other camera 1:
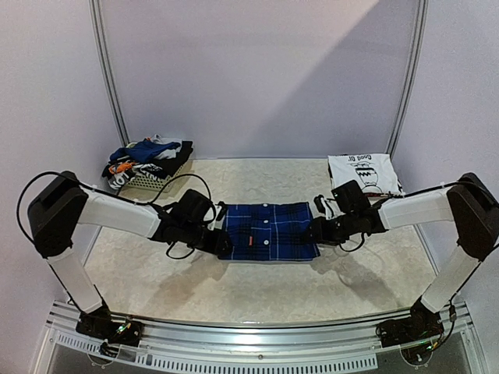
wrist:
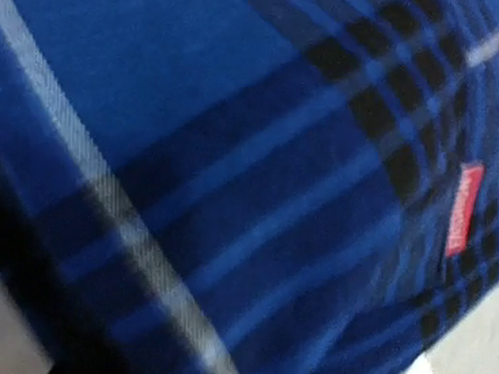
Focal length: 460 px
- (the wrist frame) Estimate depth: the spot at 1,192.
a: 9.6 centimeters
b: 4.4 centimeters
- a: 9.6 centimeters
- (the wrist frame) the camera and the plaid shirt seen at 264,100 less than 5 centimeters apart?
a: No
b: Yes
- a: No
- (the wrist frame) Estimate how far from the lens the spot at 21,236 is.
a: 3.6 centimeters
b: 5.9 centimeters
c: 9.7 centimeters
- c: 9.7 centimeters
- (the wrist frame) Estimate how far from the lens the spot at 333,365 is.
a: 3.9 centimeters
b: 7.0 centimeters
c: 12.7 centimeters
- c: 12.7 centimeters
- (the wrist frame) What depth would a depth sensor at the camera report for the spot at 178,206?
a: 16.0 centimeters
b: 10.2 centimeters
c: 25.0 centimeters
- b: 10.2 centimeters
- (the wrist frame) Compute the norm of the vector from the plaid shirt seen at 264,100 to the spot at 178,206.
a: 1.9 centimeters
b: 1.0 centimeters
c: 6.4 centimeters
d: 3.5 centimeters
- d: 3.5 centimeters
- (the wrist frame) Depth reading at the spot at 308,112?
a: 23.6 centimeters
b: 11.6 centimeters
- b: 11.6 centimeters
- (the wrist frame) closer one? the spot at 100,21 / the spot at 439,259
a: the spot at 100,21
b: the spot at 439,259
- a: the spot at 100,21
